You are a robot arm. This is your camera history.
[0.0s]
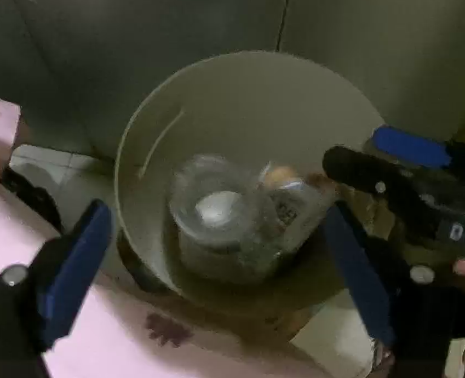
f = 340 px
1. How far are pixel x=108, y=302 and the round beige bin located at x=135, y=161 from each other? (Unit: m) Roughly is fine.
0.13 metres
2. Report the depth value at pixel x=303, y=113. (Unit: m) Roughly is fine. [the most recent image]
0.30 metres
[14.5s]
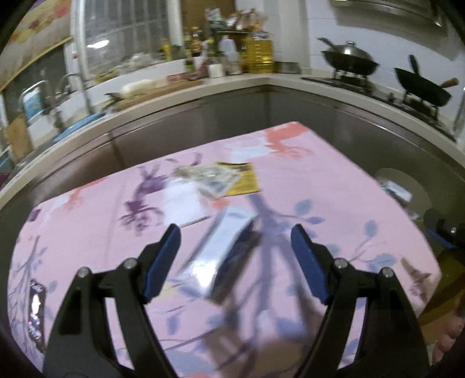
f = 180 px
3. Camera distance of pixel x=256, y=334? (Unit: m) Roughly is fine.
0.16 metres
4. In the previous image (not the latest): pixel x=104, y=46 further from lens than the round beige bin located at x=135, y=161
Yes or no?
yes
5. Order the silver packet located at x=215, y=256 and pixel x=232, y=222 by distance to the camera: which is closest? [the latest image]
the silver packet located at x=215, y=256
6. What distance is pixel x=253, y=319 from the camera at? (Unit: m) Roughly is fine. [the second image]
0.17 metres
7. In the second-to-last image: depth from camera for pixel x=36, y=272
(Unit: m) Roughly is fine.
0.08 metres
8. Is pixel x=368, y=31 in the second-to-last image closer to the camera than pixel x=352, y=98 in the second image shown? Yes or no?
yes
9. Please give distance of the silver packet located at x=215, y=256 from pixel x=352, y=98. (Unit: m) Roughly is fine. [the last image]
0.67 metres
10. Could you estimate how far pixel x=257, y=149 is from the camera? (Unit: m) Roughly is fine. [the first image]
0.35 metres
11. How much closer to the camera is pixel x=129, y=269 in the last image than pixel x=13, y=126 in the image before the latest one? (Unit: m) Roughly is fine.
0.29 metres
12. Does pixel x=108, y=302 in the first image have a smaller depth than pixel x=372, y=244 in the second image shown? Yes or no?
yes
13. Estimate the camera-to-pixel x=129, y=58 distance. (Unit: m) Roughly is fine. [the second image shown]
0.75 metres
